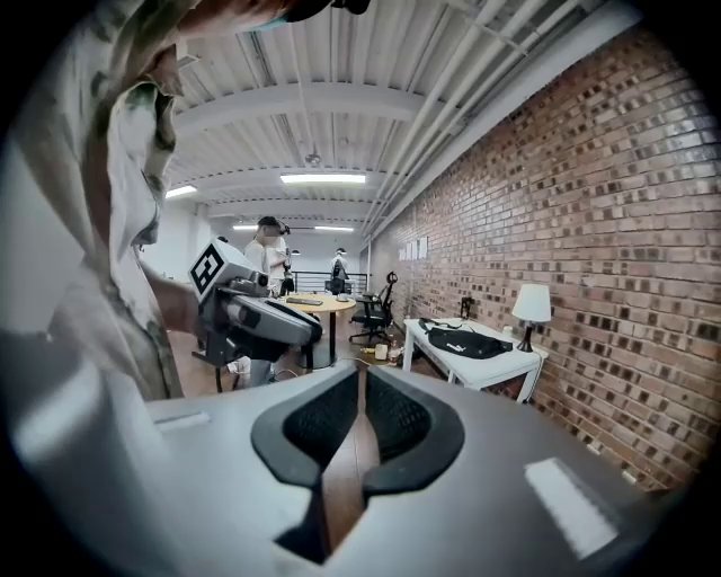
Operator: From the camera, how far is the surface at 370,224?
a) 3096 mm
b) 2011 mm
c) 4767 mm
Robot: c
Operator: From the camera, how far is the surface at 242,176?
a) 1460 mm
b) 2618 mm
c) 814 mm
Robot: b
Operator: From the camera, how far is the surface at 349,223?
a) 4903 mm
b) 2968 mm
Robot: a
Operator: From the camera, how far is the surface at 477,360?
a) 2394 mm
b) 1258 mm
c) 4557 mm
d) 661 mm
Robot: d
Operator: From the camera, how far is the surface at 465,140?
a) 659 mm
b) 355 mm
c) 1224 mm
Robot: c
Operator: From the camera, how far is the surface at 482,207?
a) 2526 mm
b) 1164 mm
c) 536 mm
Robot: b
